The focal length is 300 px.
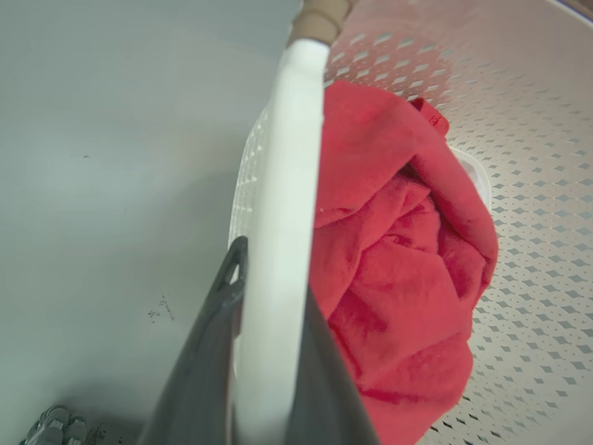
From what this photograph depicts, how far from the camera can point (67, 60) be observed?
271 millimetres

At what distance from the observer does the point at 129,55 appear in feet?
0.959

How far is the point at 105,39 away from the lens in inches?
11.19

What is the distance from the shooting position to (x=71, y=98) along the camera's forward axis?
0.896 feet

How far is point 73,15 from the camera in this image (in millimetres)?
271

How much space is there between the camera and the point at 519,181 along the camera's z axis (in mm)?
268

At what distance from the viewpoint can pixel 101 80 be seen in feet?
0.930

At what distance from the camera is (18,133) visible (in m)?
0.254

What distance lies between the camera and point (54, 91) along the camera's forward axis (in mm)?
266
